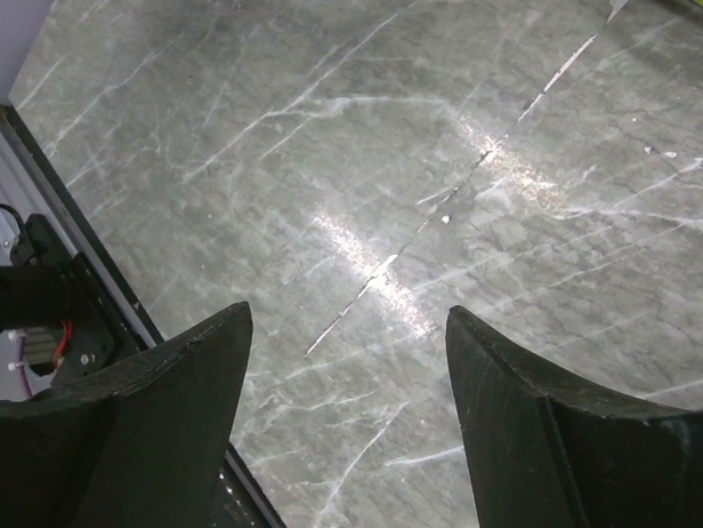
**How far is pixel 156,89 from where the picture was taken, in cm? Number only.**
42.8

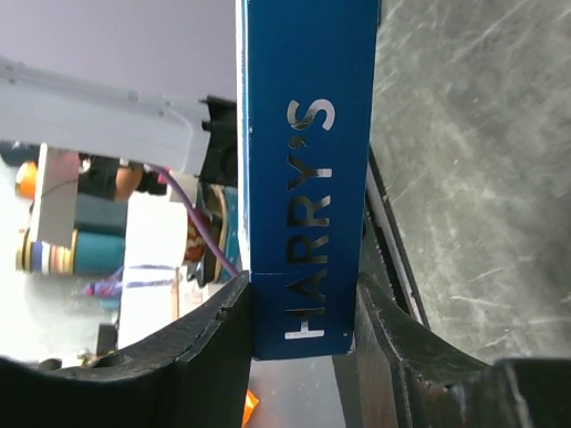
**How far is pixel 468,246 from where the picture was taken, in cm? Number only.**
28.9

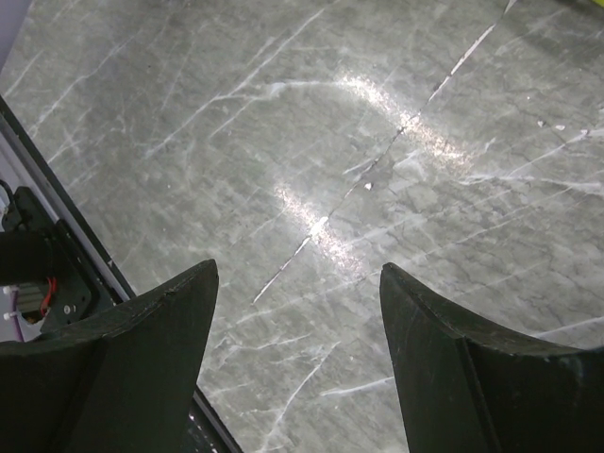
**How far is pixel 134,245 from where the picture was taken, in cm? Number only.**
40.1

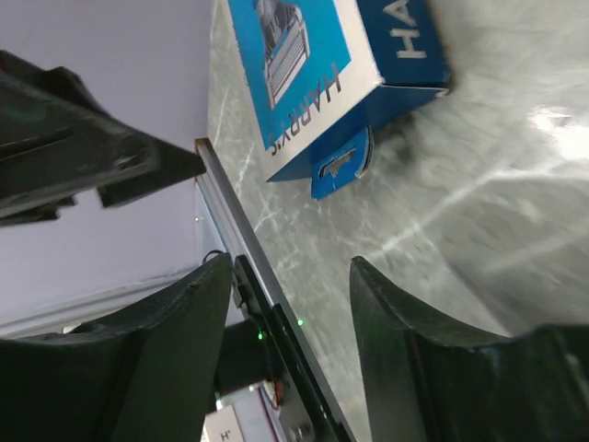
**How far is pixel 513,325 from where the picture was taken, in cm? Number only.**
13.0

